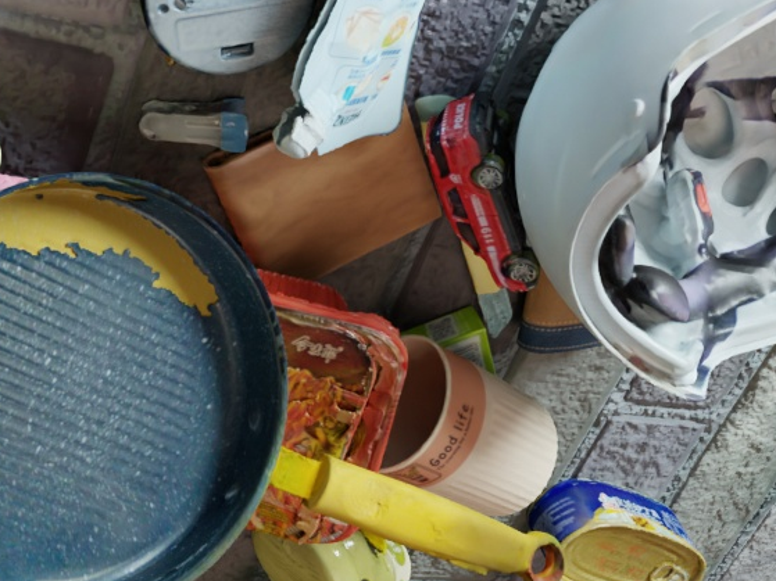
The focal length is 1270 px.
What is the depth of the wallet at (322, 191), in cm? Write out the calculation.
Opposite edges: (232, 230), (423, 152)
Real size: about 11.5 cm
Size in the image = sqrt((423 - 232)^2 + (230 - 152)^2) = 206 px
Depth = focal length * real size / size in the image = 1270 * 11.5 / 206 = 70.9 cm
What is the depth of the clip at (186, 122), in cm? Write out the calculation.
Opposite edges: (138, 125), (248, 125)
Real size: about 5.7 cm
Size in the image = 248 - 138 = 110 px
Depth = focal length * real size / size in the image = 1270 * 5.7 / 110 = 65.8 cm
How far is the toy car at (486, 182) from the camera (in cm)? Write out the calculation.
Opposite edges: (457, 97), (505, 289)
Real size: about 11.0 cm
Size in the image = sqrt((505 - 457)^2 + (289 - 97)^2) = 198 px
Depth = focal length * real size / size in the image = 1270 * 11.0 / 198 = 70.6 cm
